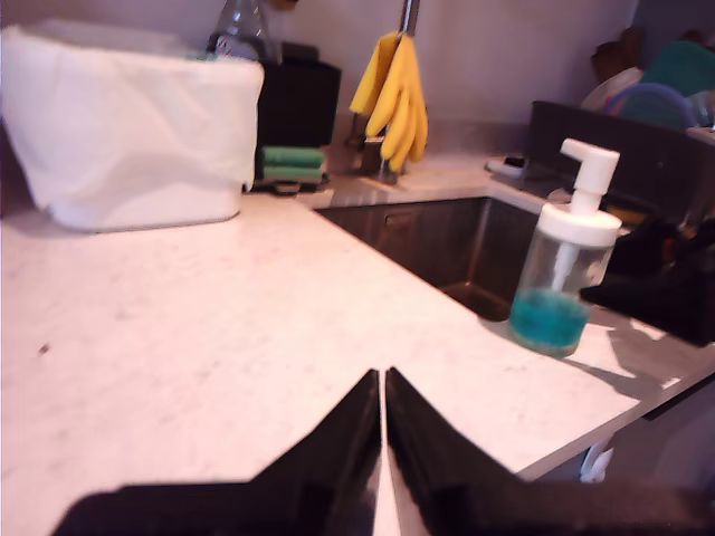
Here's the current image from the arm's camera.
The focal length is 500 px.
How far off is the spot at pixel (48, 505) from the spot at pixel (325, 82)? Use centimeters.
roughly 62.9 centimeters
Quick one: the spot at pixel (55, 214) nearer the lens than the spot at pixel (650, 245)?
No.
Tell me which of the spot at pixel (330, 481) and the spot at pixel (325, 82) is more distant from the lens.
The spot at pixel (325, 82) is the more distant one.
